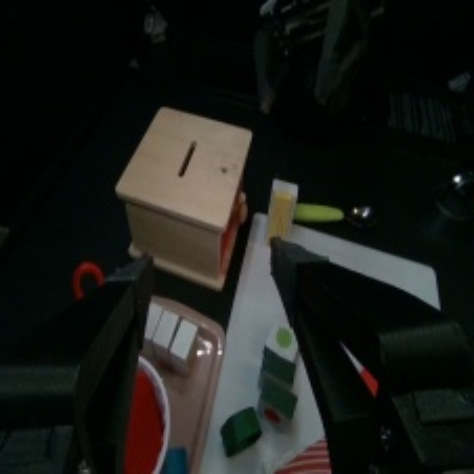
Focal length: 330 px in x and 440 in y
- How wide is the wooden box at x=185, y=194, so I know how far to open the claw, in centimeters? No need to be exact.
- The wooden box at x=185, y=194: about 15 centimeters.
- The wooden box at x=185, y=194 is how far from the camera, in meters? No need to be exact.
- Around 0.40 meters.
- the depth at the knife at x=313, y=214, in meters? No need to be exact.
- Roughly 0.50 meters.
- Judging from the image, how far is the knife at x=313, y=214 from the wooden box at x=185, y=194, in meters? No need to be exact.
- I'd say 0.21 meters.
